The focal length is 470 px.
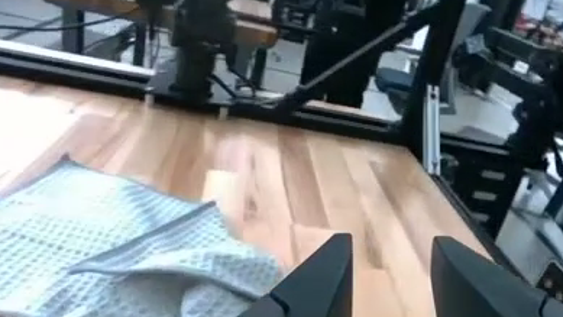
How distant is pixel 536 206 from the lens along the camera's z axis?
154.99 inches

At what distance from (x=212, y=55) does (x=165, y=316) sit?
491mm

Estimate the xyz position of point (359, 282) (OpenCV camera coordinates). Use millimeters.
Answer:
(72, 114, 418)

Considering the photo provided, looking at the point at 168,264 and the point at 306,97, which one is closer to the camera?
the point at 168,264

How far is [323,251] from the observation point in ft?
0.302

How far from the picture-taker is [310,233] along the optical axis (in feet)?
1.642

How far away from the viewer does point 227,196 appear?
1.796 ft

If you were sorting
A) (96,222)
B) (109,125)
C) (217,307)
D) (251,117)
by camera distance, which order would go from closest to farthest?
(217,307) < (96,222) < (109,125) < (251,117)

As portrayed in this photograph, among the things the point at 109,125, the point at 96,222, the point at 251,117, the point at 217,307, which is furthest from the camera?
the point at 251,117

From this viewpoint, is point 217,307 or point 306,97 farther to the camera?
point 306,97

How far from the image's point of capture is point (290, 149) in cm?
73.2

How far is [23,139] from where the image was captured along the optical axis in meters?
0.539

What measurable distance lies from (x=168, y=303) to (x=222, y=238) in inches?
3.88

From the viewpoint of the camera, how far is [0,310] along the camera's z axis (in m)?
0.313

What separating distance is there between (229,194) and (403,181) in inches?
11.24

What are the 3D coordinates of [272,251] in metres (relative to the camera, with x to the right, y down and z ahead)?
(-0.007, 0.089, 0.452)

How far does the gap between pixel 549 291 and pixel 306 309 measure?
17.34 inches

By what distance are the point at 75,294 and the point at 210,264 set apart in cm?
9.0

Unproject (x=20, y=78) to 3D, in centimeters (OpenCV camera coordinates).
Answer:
(-36.8, -11.2, 73.7)

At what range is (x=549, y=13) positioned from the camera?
358.2 cm

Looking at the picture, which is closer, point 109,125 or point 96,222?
point 96,222

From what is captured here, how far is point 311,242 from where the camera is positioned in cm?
48.1

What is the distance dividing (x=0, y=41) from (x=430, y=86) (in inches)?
27.68
